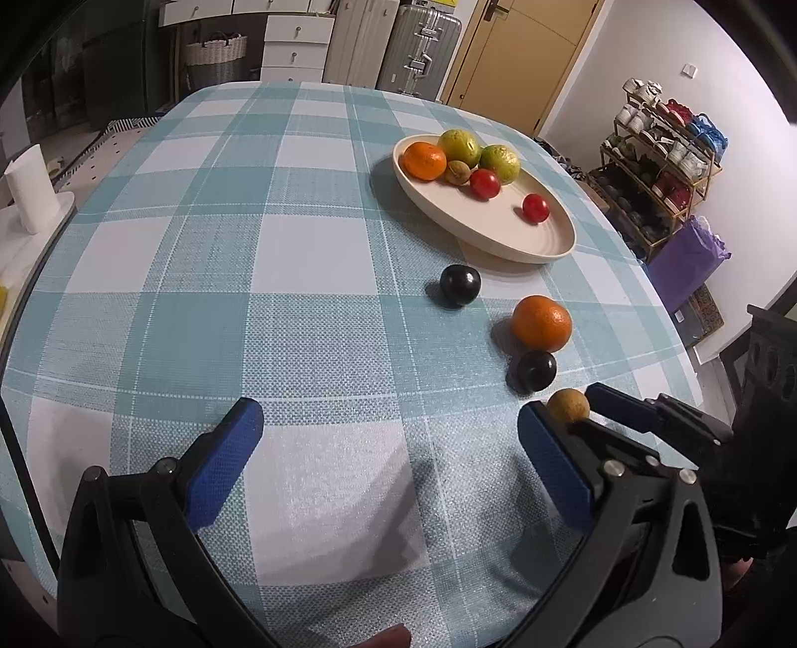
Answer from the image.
The physical width of the small shiny black round fruit near (461, 282) comes out to 2.6 cm.
The small shiny black round fruit near (461, 282) and the bright orange fruit near (424, 160) are 13.9 cm apart.
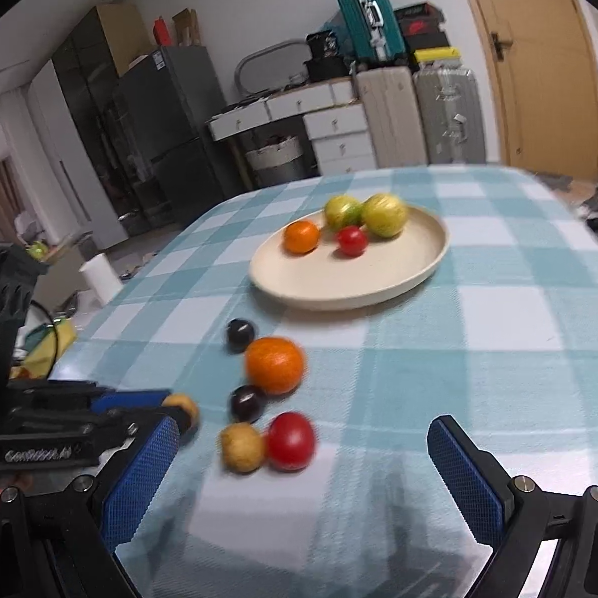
The physical width of the small orange near (301, 236) comes out to 3.9 cm.
The red tomato near (290, 434) and the small orange near (301, 236) are 22.8 cm apart.
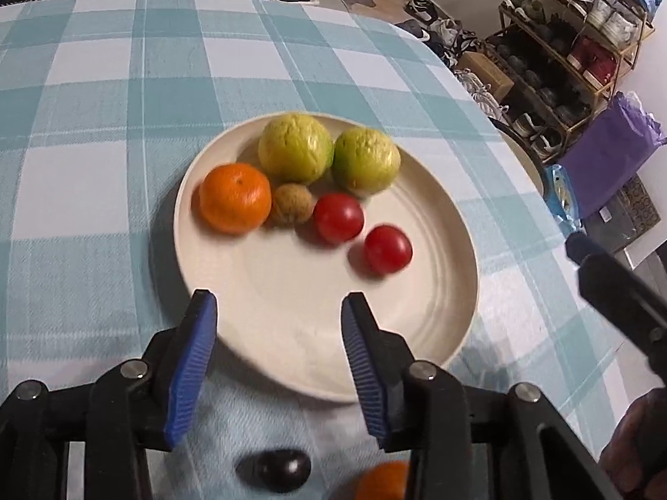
The physical width of the small brown round fruit near (293, 202) comes out to 2.5 cm.
The cream plate near (280, 288) and the small brown round fruit near (293, 202) are 5.0 cm apart.
